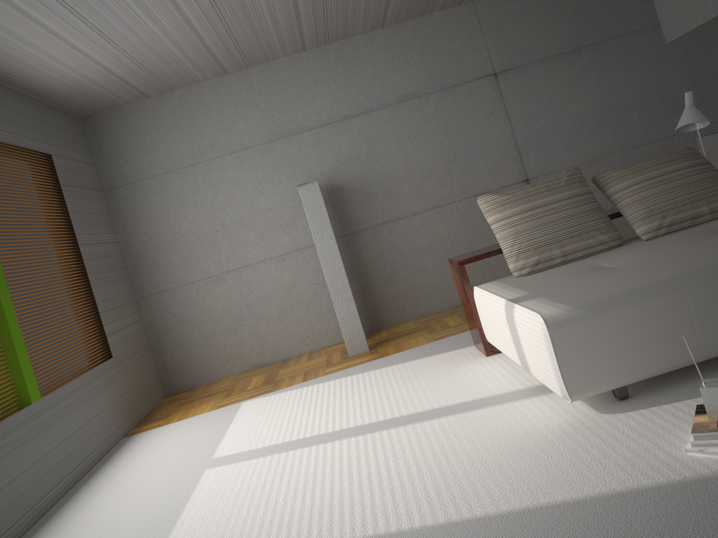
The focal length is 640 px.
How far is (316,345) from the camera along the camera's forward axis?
277 inches

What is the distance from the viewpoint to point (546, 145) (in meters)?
6.96

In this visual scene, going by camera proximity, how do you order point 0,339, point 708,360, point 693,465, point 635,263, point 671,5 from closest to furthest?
point 693,465, point 708,360, point 635,263, point 0,339, point 671,5

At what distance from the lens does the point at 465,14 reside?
6840mm

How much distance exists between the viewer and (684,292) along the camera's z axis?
3.04 metres

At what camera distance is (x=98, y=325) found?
632cm

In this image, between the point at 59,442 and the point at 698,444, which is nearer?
the point at 698,444

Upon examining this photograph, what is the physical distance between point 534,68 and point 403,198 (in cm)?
204

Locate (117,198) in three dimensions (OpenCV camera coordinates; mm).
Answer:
(-2605, -759, 6858)

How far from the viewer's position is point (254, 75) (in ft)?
22.4

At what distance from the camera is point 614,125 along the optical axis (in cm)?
697

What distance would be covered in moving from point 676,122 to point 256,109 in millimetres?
4616

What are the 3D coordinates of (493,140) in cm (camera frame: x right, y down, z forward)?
(147, -141, 694)

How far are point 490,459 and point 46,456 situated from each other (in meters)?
3.05

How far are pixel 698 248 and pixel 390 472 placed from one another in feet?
6.65

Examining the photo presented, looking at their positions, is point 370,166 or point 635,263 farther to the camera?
point 370,166

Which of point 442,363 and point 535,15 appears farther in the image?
point 535,15

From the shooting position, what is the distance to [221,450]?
14.4 feet

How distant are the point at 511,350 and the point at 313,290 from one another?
344 cm

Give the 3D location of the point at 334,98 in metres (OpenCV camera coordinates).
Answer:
(-0.27, -1.86, 6.86)

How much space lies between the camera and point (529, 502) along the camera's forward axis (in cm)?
249

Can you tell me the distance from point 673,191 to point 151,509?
3.80 metres

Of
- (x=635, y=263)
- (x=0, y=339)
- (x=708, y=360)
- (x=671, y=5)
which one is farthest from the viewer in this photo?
(x=671, y=5)
